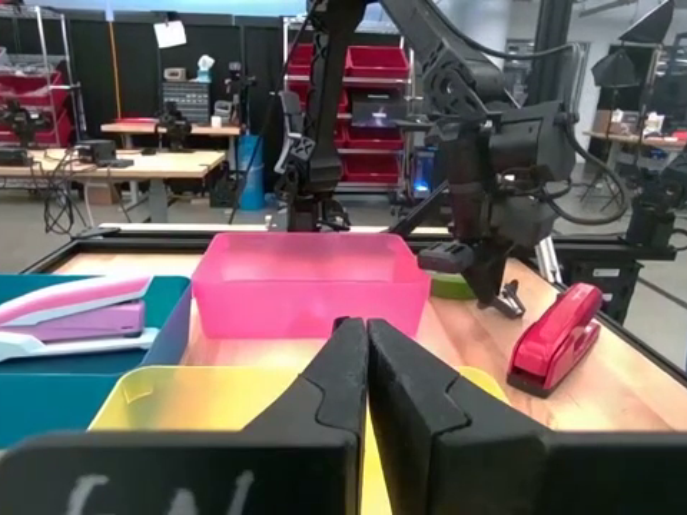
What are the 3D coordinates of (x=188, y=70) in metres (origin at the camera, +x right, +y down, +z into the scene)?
(-1.504, -1.805, 4.418)

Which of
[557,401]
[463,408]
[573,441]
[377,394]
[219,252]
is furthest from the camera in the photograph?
[219,252]

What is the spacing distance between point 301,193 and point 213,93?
13.932ft

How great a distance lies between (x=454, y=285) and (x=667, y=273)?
326.9cm

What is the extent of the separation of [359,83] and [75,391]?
13.973 ft

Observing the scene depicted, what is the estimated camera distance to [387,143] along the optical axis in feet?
14.192

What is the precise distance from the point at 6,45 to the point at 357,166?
3101 millimetres

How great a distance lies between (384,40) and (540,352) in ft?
14.969

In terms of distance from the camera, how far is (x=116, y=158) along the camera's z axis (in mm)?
2103

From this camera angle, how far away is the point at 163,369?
30.3 cm

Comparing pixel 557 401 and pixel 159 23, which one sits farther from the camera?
pixel 159 23

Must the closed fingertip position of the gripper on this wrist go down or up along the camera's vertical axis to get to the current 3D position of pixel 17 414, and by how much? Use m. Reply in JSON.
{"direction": "down", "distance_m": 0.089}

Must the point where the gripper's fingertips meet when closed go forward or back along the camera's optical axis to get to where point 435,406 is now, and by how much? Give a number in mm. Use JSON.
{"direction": "back", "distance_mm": 45}

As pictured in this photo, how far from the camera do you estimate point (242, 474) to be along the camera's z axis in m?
0.034

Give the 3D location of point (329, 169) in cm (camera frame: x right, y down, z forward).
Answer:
(-2.2, -13.5, 71.2)

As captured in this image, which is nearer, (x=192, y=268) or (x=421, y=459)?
(x=421, y=459)

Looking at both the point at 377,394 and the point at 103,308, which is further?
the point at 103,308

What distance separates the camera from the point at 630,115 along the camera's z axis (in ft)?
15.493

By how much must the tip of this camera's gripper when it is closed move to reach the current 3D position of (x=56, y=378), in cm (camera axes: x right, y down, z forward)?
(-19.6, 6.0, 18.7)

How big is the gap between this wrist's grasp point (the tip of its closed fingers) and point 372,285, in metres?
0.367

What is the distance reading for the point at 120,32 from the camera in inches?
165.42

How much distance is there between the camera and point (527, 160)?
45.2 cm

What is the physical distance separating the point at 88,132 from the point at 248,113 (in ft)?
5.119

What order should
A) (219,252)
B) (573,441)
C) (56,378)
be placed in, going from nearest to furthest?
(573,441) < (56,378) < (219,252)

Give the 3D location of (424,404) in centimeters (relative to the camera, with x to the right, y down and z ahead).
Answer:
(1.1, 2.1, 6.6)

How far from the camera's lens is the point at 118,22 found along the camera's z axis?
4.173 meters

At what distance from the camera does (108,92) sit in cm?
432.5
